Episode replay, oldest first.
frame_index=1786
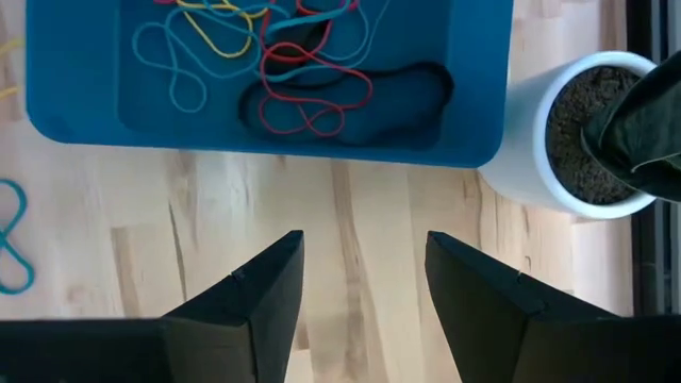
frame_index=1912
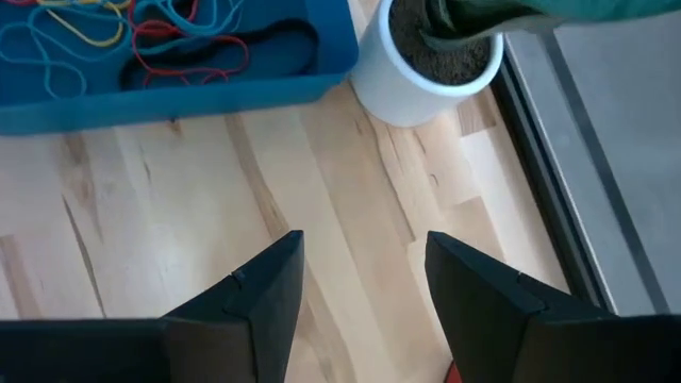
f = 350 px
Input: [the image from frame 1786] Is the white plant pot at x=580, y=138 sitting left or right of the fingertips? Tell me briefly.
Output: Pretty sure it's right.
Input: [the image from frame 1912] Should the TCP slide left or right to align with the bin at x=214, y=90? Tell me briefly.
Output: I'm going with left.
